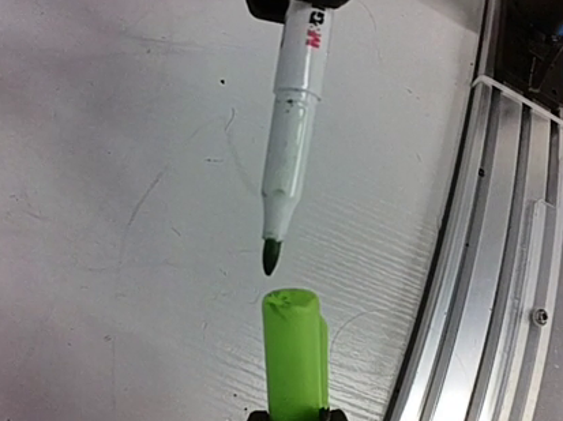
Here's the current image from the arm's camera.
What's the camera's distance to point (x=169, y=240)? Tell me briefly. It's 0.247 metres away.
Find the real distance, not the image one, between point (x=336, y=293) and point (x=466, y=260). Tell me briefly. roughly 0.088 metres
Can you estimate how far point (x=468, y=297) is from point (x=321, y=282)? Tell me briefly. It's about 0.090 metres.
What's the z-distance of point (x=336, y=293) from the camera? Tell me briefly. About 0.255 metres.
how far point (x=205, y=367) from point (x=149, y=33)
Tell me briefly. ~0.217 metres
